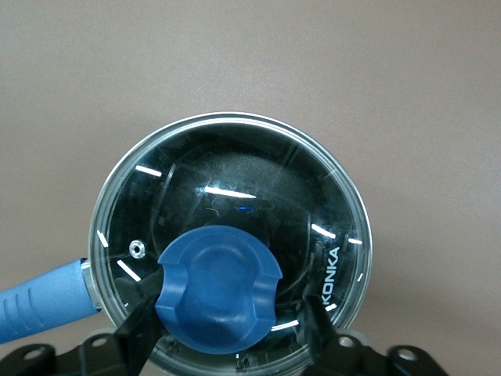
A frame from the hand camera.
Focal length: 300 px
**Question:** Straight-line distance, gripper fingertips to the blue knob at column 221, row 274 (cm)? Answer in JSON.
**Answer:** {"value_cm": 3.6}

